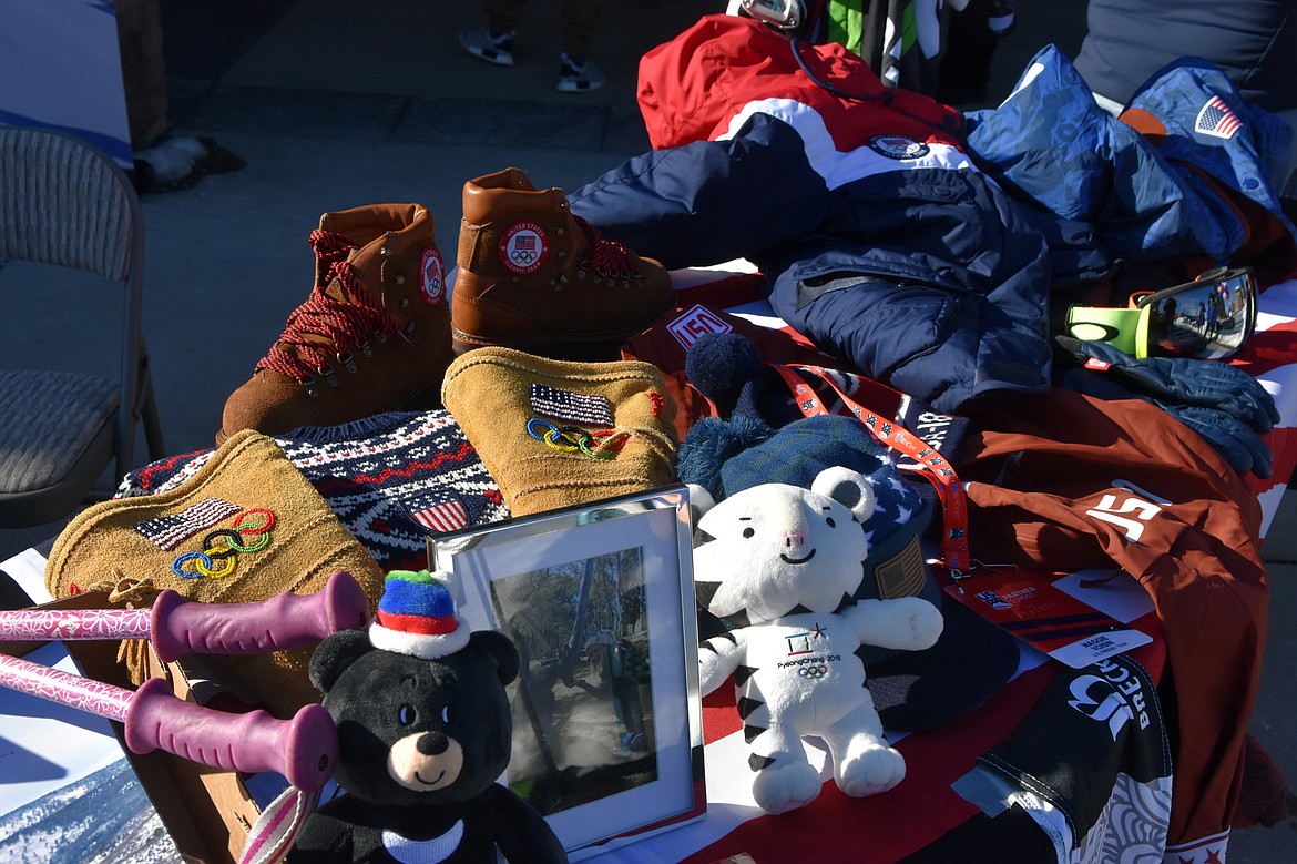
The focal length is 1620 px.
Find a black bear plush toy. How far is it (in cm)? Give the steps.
Pixel: (420, 740)
Edges: (399, 571), (436, 862)
Size in the image = √((436 − 399)² + (862 − 571)²) = 293 px
Physical size ≈ 19.5 cm
Distance from the camera = focal length × physical size ÷ size in the image = 1620 × 19.5 ÷ 293 = 107.8 cm
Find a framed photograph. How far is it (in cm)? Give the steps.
Pixel: (594, 660)
Edges: (563, 510), (631, 840)
Size in the image = √((631 − 563)² + (840 − 510)²) = 337 px
Physical size ≈ 25.2 cm
Distance from the camera = focal length × physical size ÷ size in the image = 1620 × 25.2 ÷ 337 = 121.1 cm
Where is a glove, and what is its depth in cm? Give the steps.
Pixel: (1185, 383)
Edges: (1059, 342), (1276, 412)
Size in the image = √((1276 − 1059)² + (412 − 342)²) = 228 px
Physical size ≈ 25.8 cm
Distance from the camera = focal length × physical size ÷ size in the image = 1620 × 25.8 ÷ 228 = 183.3 cm
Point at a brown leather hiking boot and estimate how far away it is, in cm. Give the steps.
Pixel: (357, 328)
Edges: (220, 443), (432, 220)
Size in the image = √((432 − 220)² + (443 − 220)²) = 308 px
Physical size ≈ 31.0 cm
Distance from the camera = focal length × physical size ÷ size in the image = 1620 × 31.0 ÷ 308 = 163.1 cm
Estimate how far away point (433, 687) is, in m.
1.064
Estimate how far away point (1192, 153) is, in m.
2.387
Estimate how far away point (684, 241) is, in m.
2.039
